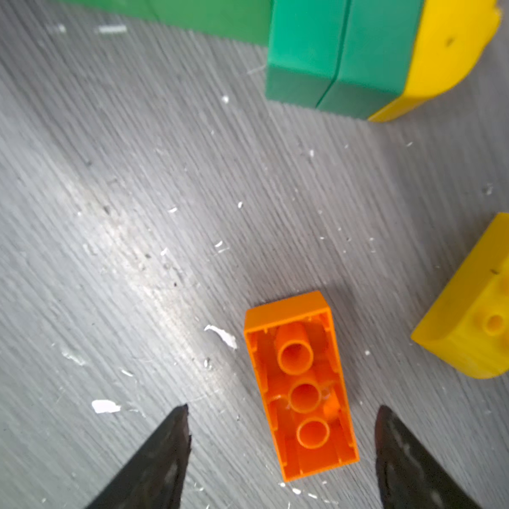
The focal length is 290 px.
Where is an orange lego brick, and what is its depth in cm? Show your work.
Position in the image: (289, 327)
Edges: (281, 300), (327, 469)
Span in the image = sqrt((327 - 281)**2 + (469 - 300)**2) = 175 px
True span ~ 6.5 cm
Distance = focal length * true span / span in the image = 290 * 6.5 / 175 = 10.8 cm
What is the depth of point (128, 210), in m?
0.107
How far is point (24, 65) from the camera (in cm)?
9.5
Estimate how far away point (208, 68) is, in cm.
9.9
